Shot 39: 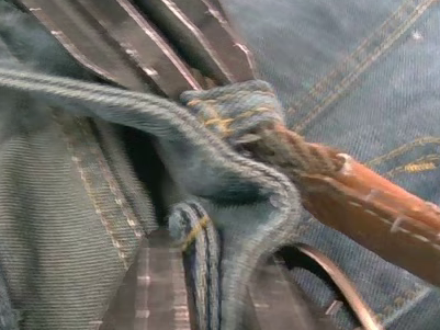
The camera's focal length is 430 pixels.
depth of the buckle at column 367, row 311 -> About 8.2 cm
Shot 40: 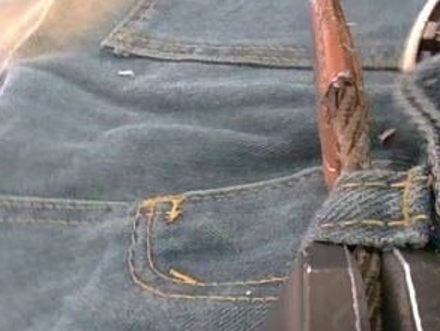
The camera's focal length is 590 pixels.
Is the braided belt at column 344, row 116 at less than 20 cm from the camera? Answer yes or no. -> Yes
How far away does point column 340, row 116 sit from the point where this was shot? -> About 10.2 cm
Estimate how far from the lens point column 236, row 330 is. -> About 16.6 cm
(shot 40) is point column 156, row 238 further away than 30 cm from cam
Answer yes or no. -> No
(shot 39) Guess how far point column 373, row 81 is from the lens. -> About 18.2 cm
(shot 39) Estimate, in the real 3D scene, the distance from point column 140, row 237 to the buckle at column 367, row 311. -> About 5.6 cm
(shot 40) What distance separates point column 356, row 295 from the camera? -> About 6.9 cm
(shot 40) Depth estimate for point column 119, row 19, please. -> About 30.3 cm
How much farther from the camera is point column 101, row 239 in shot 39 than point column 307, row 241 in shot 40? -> 2.7 cm
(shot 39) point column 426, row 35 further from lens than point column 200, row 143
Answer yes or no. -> Yes
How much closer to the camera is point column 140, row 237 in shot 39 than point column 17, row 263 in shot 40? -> 11.1 cm
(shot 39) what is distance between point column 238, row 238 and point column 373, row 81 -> About 12.6 cm
